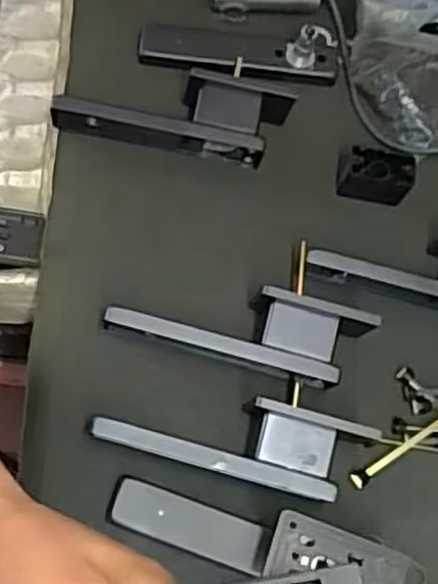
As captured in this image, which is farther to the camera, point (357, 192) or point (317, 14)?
point (317, 14)

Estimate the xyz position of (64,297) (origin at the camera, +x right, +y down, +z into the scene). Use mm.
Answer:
(-116, 4, 535)

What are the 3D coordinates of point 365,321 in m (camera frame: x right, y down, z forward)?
(0.101, 0.022, 0.519)

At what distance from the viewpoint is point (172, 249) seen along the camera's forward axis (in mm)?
557

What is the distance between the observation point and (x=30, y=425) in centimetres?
49.6

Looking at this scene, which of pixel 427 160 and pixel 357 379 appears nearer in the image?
pixel 357 379

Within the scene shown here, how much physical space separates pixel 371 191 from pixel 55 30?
0.337 metres

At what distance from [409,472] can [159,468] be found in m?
0.178

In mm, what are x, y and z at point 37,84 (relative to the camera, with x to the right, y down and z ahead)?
(-165, -188, 654)

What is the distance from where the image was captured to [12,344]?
895 mm

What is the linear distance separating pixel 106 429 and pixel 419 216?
0.318 metres

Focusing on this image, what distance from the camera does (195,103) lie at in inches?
23.57

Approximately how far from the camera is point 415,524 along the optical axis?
50.6 cm

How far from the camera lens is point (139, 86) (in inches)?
25.02

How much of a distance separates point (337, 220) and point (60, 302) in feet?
0.758

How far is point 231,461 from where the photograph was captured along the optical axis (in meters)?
0.468

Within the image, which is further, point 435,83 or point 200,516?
point 435,83

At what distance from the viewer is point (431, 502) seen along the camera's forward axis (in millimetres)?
515

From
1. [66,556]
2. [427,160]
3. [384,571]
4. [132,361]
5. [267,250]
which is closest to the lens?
[66,556]

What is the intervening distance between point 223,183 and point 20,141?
0.193 m

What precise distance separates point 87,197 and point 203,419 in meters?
0.199

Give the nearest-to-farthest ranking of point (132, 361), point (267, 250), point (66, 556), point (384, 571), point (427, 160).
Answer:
point (66, 556)
point (384, 571)
point (132, 361)
point (267, 250)
point (427, 160)

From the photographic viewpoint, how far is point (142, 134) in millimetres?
581
